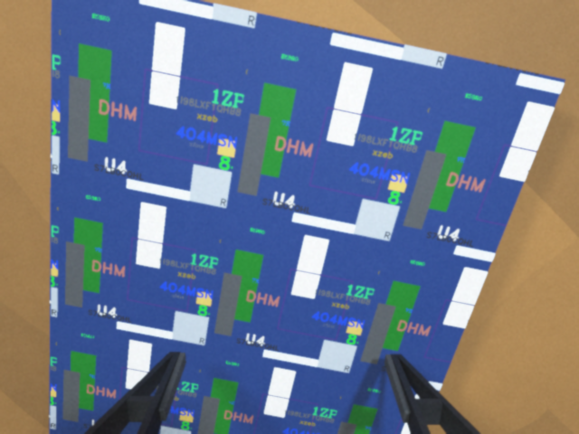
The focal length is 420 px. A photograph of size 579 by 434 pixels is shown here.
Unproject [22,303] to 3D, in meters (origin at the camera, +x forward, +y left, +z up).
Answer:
(0.157, 0.100, -0.032)

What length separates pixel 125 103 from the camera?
4.77 inches

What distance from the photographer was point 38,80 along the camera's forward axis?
0.13 m

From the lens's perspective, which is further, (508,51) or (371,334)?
(371,334)

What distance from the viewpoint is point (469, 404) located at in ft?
0.54

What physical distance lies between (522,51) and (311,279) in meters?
0.09

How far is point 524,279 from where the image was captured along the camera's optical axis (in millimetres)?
146

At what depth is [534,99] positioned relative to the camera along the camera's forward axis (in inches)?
4.59

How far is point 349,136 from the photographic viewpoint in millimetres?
122

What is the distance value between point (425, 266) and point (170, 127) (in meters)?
0.09

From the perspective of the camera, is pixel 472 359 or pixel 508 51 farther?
pixel 472 359

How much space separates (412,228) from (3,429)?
18.9 cm

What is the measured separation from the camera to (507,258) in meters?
0.14

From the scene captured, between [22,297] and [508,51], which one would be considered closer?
[508,51]

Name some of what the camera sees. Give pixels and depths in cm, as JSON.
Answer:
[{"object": "book", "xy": [269, 212], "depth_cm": 13.1}]

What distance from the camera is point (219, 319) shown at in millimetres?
144

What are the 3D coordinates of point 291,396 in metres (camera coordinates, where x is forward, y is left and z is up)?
(0.154, -0.001, -0.066)

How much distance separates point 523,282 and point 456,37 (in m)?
0.09
